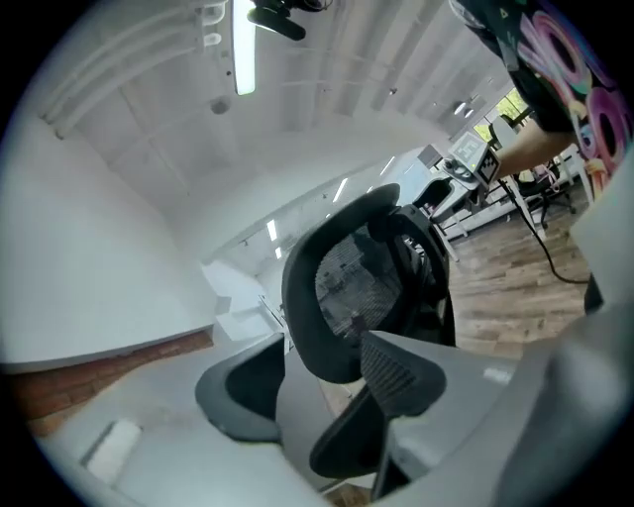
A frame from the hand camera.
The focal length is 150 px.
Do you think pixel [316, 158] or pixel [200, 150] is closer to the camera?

pixel [200, 150]

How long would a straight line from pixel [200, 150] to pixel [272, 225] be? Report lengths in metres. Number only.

2.29

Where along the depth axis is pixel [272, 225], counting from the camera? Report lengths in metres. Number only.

3.57

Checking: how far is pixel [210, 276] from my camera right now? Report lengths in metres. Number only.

1.53

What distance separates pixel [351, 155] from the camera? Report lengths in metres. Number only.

2.43

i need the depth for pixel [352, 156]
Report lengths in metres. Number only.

2.43

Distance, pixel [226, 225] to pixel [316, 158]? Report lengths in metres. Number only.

1.77

